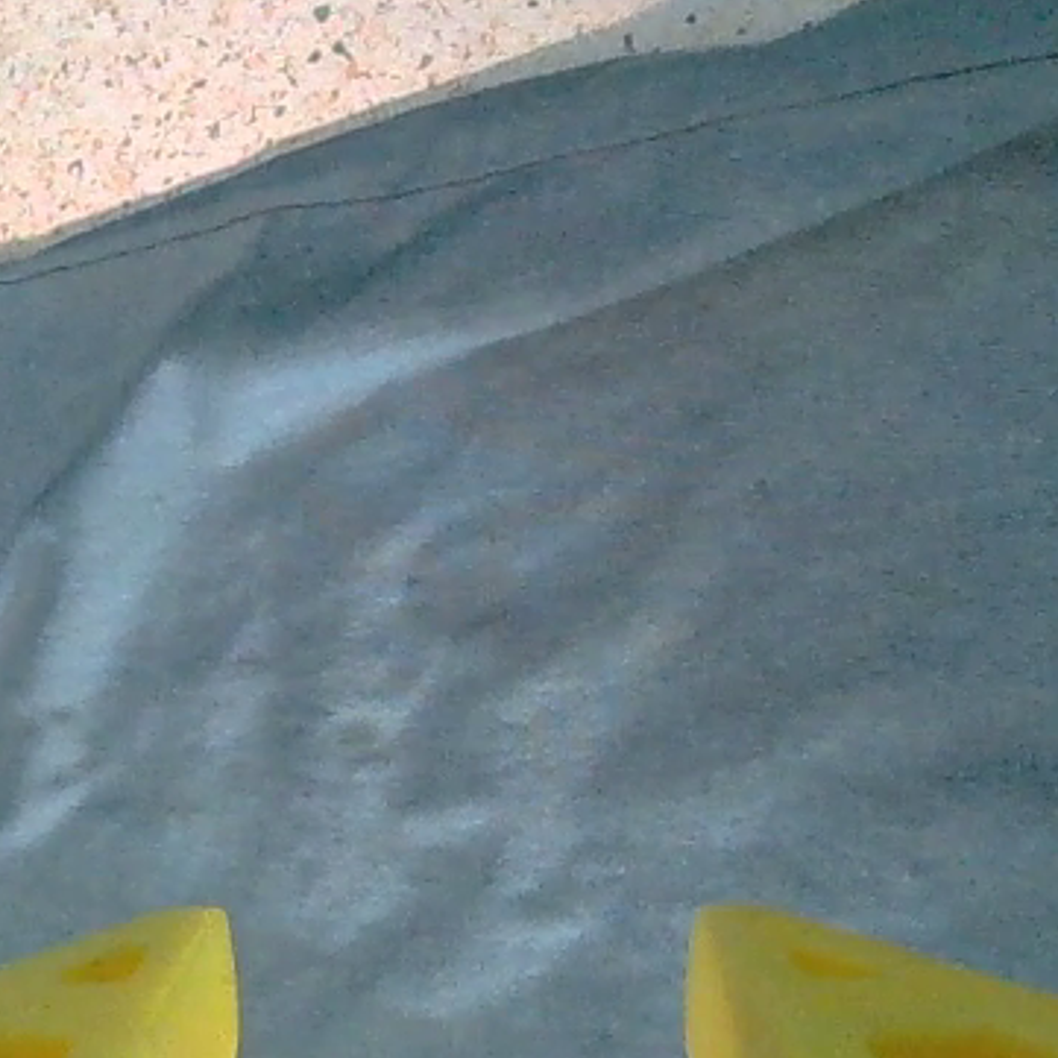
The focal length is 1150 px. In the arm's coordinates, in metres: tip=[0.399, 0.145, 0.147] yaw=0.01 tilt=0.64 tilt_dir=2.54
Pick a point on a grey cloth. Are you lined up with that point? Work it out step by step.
Grey cloth: at (499, 531)
Where the gripper would land if lowered straight down: (842, 655)
Gap right in the image: about -0.070 m
Gap up in the image: about 0.019 m
Image right, in the arm's axes = (cos(yaw), sin(yaw)) = (cos(0.01), sin(0.01)) = (1.000, 0.010)
Image up, in the arm's axes = (-sin(yaw), cos(yaw)) = (-0.010, 1.000)
Move = gap right * image right + gap up * image up = -0.070 * (1.000, 0.010) + 0.019 * (-0.010, 1.000) = (-0.070, 0.018) m
Target = tip + move = (0.399, 0.145) + (-0.070, 0.018) = (0.329, 0.163) m
Length of the move = sqrt((-0.070)^2 + 0.018^2) = 0.072 m
Lined up (within 0.02 m)? 0.072 >= 0.02, so no
